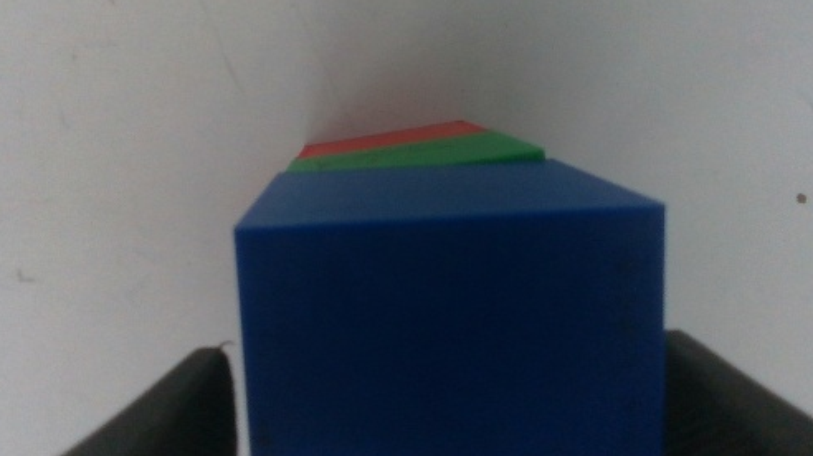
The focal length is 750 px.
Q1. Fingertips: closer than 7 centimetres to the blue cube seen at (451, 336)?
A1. Yep

